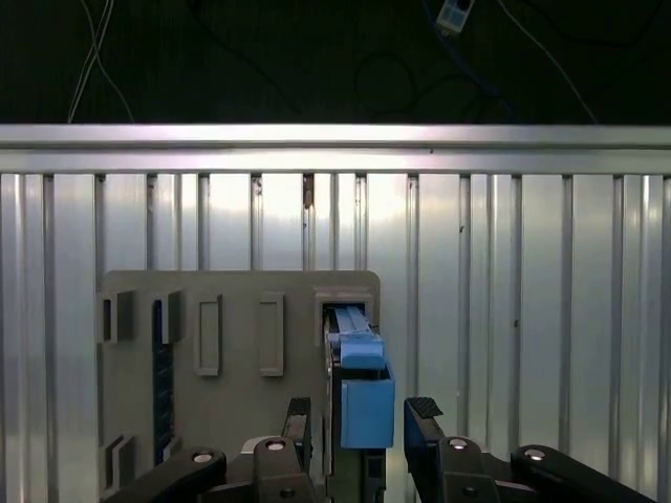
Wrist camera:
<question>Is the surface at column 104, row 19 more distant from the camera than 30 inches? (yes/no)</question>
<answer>Yes</answer>
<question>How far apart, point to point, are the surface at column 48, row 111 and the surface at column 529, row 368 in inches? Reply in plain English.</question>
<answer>The real-world distance between the surface at column 48, row 111 and the surface at column 529, row 368 is approximately 52.5 inches.</answer>
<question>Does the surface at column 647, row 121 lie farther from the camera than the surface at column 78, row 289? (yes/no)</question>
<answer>Yes</answer>
